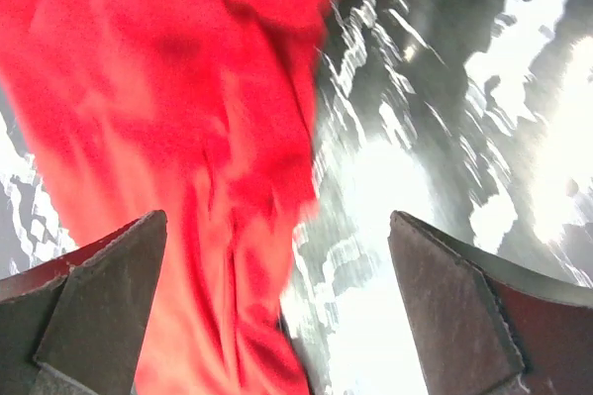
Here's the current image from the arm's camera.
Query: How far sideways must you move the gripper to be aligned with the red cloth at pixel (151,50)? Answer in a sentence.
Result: The lateral offset of the red cloth from the gripper fingertips is 6.1 cm to the left.
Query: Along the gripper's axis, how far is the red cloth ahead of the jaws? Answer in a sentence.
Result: Only counting the approach direction, the red cloth is forward of the fingertip plane by 8.7 cm.
